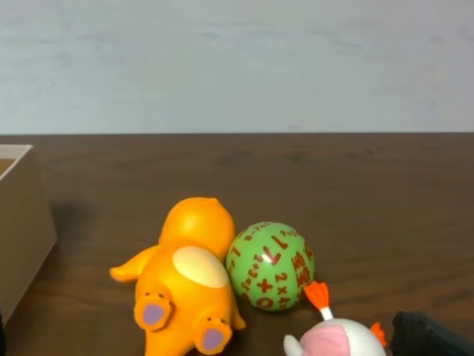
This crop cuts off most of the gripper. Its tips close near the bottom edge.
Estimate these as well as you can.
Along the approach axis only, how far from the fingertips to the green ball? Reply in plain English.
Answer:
Estimated 16.3 centimeters.
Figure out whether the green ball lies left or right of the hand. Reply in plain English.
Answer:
Should be right.
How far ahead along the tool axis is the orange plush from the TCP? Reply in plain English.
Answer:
12.6 centimeters in the pointing direction.
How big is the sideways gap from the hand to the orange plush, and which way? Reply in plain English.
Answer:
About 0.5 centimeters left.
